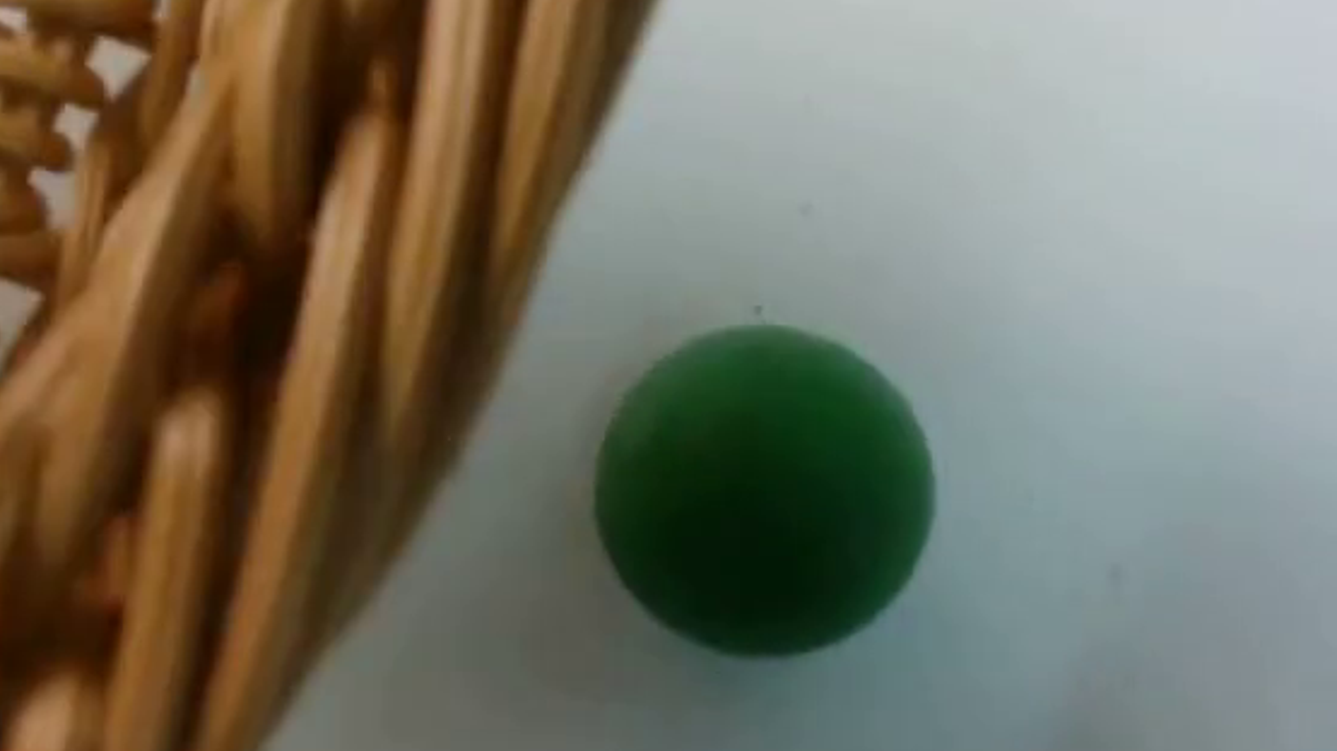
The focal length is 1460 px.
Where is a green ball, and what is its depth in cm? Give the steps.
Location: (767, 480)
Edges: (615, 417), (915, 567)
Size in the image = sqrt((915 - 615)^2 + (567 - 417)^2) = 335 px
True size ≈ 4.4 cm
Depth = focal length * true size / size in the image = 1460 * 4.4 / 335 = 19.2 cm
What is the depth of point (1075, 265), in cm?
22.9
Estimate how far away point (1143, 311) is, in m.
0.23
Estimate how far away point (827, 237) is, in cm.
22.9
